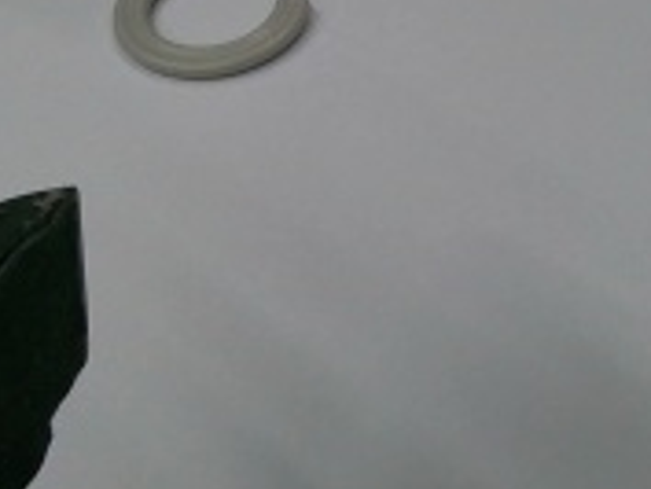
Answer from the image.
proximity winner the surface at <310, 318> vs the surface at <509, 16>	the surface at <310, 318>
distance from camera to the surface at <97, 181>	222 mm
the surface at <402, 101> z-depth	234 mm
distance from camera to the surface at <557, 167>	216 mm
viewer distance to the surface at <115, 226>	213 mm
